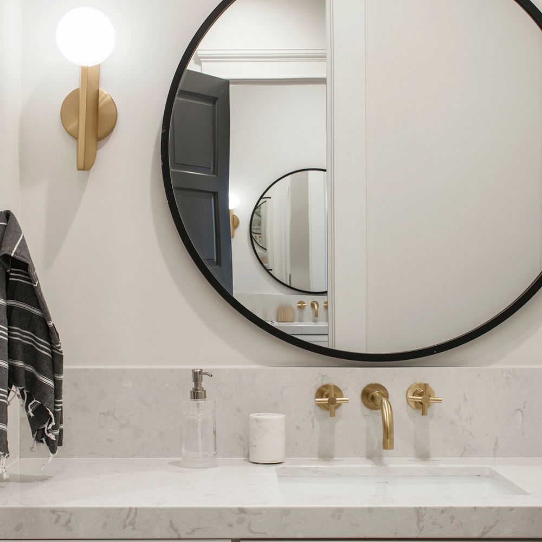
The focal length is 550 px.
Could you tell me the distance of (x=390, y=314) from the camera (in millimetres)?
1212

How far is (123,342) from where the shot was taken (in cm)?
121

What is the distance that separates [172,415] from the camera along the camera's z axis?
1.18 meters

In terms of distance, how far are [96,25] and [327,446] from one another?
1.01 metres

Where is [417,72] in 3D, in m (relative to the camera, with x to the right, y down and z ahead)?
(0.32, -0.44, 1.22)

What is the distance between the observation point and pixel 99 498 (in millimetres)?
899

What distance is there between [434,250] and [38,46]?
99cm

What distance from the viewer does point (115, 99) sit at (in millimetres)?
1230

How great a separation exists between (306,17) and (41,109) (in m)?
0.62

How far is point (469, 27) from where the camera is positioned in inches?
47.9

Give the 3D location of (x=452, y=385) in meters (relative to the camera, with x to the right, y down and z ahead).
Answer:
(0.39, 0.25, 1.19)

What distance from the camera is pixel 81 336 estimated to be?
1207mm

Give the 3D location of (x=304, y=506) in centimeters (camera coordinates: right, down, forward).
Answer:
(5, 37, 86)

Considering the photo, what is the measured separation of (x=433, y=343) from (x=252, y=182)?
0.53 metres

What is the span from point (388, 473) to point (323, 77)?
2.77ft

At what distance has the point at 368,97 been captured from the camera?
1221mm

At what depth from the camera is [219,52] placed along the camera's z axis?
121 cm

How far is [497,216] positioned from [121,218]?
84cm
